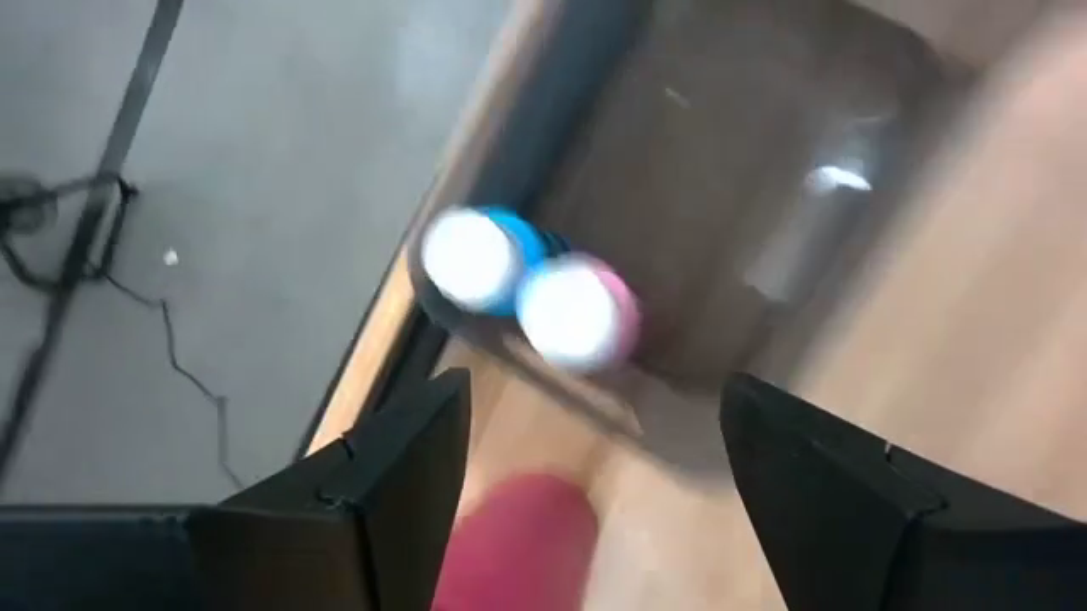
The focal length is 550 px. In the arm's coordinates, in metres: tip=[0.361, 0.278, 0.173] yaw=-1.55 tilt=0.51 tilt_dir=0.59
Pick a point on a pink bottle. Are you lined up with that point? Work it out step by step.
Pink bottle: pixel (576, 309)
Going straight down, the gripper lands at: (665, 377)
Error right in the image ≈ -0.014 m
Error up in the image ≈ 0.023 m
Image right, in the arm's axes = (cos(yaw), sin(yaw)) = (cos(-1.55), sin(-1.55)) = (0.021, -1.000)
Image up, in the arm's axes = (-sin(yaw), cos(yaw)) = (1.000, 0.021)
Move = error right × image right + error up × image up = -0.014 × (0.021, -1.000) + 0.023 × (1.000, 0.021) = (0.023, 0.014) m
New position = tip + move = (0.361, 0.278) + (0.023, 0.014) = (0.384, 0.292) m
Length of the move = √(0.023² + 0.014²) = 0.027 m
Lined up (within 0.02 m)? 0.027 ≥ 0.02, so no
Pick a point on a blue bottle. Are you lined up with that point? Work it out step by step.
Blue bottle: pixel (484, 260)
Going straight down, the gripper lands at: (665, 377)
Error right in the image ≈ -0.040 m
Error up in the image ≈ 0.038 m
Image right, in the arm's axes = (cos(yaw), sin(yaw)) = (cos(-1.55), sin(-1.55)) = (0.021, -1.000)
Image up, in the arm's axes = (-sin(yaw), cos(yaw)) = (1.000, 0.021)
Move = error right × image right + error up × image up = -0.040 × (0.021, -1.000) + 0.038 × (1.000, 0.021) = (0.037, 0.041) m
New position = tip + move = (0.361, 0.278) + (0.037, 0.041) = (0.398, 0.319) m
Length of the move = √(0.037² + 0.041²) = 0.055 m
Lined up (within 0.02 m)? 0.055 ≥ 0.02, so no
